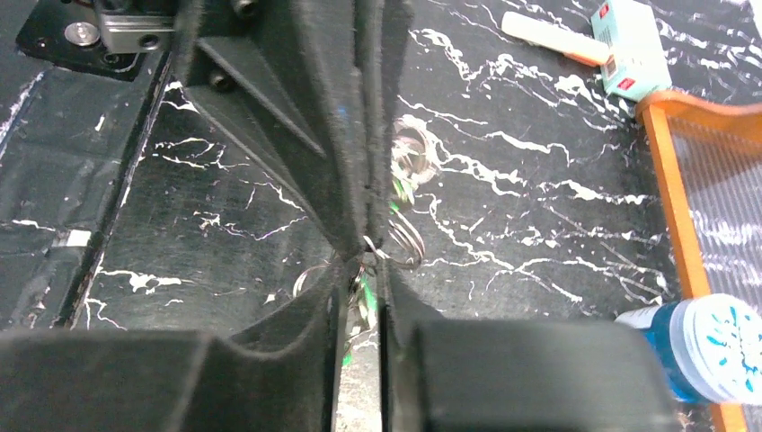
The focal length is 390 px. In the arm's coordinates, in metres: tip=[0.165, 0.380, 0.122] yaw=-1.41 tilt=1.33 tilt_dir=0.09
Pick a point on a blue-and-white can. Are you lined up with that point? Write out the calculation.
Blue-and-white can: at (702, 332)
Where the gripper would land if lowered vertically: (361, 266)
Offset right in the image ≈ 0.217 m
Offset up in the image ≈ -0.013 m
Image right, in the arm's axes = (cos(yaw), sin(yaw)) = (cos(-1.41), sin(-1.41)) = (0.160, -0.987)
Image up, in the arm's axes = (-sin(yaw), cos(yaw)) = (0.987, 0.160)
Move = offset right · image right + offset up · image up = 0.217 · (0.160, -0.987) + (-0.013) · (0.987, 0.160) = (0.022, -0.216) m
New position = tip + move = (0.165, 0.380) + (0.022, -0.216) = (0.187, 0.164) m
Length of the move = √(0.022² + (-0.216)²) = 0.217 m
Lined up (within 0.02 m)? 0.217 ≥ 0.02, so no
